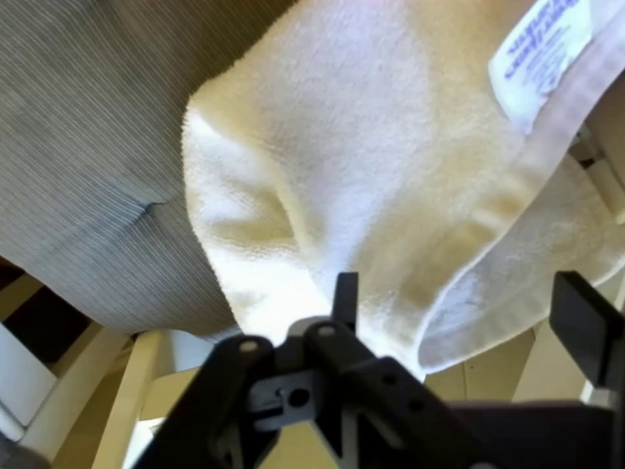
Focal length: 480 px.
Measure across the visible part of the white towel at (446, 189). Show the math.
Actual size ~ 17.8 cm
Opposite edges: (185, 189), (594, 189)
Size in the image = 594 - 185 = 409 px
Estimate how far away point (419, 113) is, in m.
0.17
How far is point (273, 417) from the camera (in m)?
0.11
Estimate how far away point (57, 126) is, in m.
0.25
